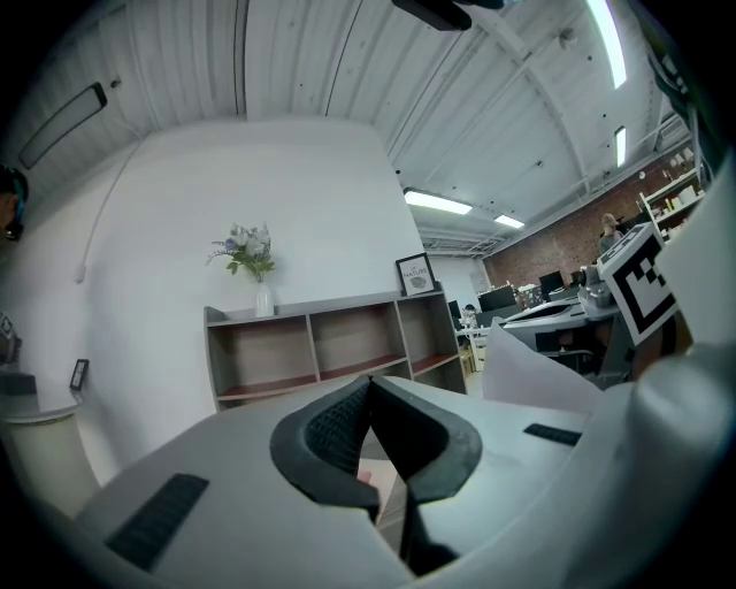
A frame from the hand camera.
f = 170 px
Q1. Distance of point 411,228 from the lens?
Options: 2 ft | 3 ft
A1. 3 ft

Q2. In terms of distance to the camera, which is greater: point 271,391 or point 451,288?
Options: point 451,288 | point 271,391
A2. point 451,288

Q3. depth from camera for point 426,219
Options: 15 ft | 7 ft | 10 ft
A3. 10 ft

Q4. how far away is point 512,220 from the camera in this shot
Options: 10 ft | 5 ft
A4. 10 ft

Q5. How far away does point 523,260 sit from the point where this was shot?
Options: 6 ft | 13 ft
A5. 13 ft

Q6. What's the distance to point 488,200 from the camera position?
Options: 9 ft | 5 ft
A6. 9 ft

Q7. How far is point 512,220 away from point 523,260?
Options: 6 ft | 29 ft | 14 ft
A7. 6 ft

